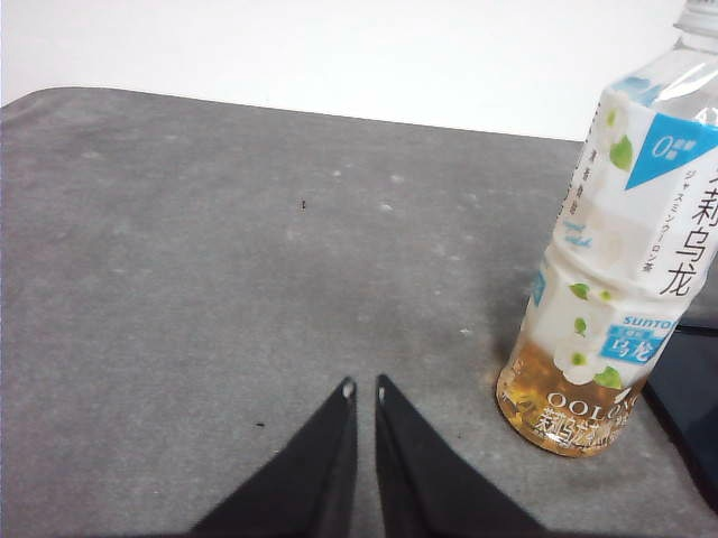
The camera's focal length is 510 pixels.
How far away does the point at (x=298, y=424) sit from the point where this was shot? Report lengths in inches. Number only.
10.1
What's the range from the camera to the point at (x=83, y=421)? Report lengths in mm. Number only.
243
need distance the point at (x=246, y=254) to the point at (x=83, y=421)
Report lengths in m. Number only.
0.165
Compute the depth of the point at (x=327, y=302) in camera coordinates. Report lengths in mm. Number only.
343
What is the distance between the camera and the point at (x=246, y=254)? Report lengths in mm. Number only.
378
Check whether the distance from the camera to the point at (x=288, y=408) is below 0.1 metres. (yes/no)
No.
